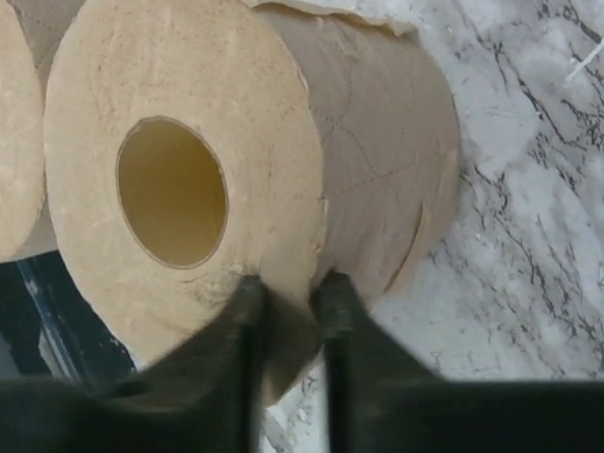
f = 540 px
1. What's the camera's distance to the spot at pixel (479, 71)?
Around 19.6 cm.
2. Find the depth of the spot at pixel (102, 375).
I'd say 36.2 cm.
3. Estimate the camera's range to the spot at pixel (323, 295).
Roughly 12.2 cm.
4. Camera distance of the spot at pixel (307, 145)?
Depth: 12.0 cm.
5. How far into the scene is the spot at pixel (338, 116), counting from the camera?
Roughly 12.6 cm from the viewpoint.
